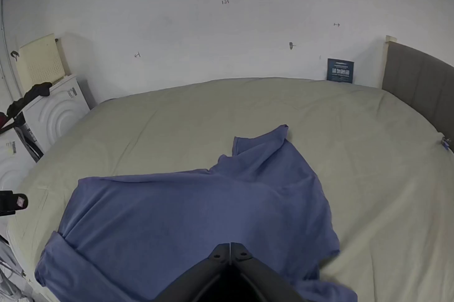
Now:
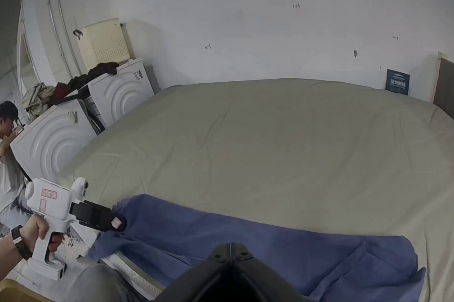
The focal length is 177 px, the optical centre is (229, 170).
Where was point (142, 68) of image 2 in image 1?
[75, 85]
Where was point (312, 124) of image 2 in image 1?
[229, 133]
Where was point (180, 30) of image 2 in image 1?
[110, 40]
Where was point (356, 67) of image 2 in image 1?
[293, 60]
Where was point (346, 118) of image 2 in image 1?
[272, 120]
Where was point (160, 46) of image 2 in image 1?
[92, 59]
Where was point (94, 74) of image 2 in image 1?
[29, 98]
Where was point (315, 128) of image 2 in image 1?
[232, 138]
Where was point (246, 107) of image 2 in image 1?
[164, 121]
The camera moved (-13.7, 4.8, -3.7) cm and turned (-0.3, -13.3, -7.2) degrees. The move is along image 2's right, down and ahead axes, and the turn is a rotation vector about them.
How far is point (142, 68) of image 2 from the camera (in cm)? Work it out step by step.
Same point in image 1: (75, 85)
Lens distortion: too large to triangulate
Estimated depth ~ 123.1 cm
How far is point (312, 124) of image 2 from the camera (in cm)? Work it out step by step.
Same point in image 1: (229, 133)
Lens distortion: too large to triangulate
Estimated depth ~ 51.2 cm
